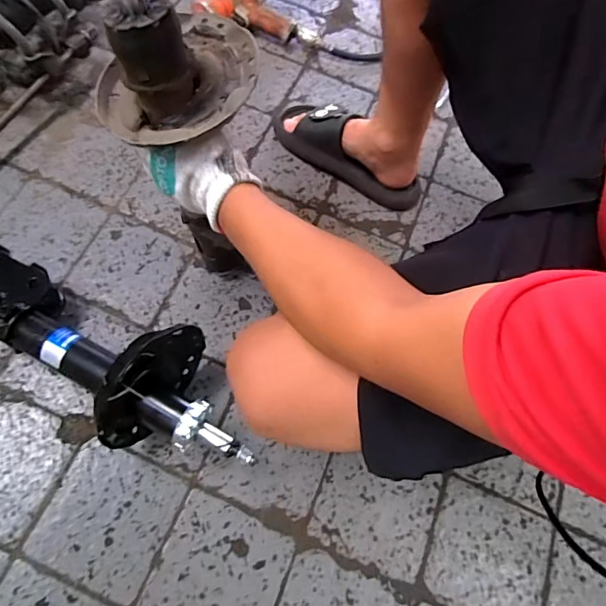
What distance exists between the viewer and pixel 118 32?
362 millimetres

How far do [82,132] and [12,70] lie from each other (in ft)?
0.69

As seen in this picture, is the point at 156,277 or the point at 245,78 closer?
the point at 245,78

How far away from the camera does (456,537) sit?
0.65 metres

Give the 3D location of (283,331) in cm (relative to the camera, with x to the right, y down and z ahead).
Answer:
(-1.9, 2.5, 43.2)

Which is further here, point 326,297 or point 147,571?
point 147,571

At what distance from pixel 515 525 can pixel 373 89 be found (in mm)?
776

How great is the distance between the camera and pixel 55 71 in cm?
74.9

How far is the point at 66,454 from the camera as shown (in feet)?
1.99

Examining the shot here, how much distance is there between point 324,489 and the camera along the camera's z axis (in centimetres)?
64.3

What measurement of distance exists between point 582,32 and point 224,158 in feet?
1.15

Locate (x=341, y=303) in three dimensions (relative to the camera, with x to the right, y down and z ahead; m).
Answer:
(0.027, 0.000, 0.338)

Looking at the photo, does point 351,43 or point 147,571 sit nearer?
point 147,571

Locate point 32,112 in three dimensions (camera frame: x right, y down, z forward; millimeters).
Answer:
(-492, -347, 797)

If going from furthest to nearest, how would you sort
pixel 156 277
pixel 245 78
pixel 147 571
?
pixel 156 277 → pixel 147 571 → pixel 245 78

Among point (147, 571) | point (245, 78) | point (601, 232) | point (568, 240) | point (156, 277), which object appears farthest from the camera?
point (156, 277)

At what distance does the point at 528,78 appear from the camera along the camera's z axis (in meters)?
0.46

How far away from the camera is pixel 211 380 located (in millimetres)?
673

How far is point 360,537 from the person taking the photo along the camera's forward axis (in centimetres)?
62.9

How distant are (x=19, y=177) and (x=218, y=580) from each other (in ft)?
2.23

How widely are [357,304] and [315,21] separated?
0.87 metres

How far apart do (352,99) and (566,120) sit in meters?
0.53

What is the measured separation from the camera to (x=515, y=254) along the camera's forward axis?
16.75 inches
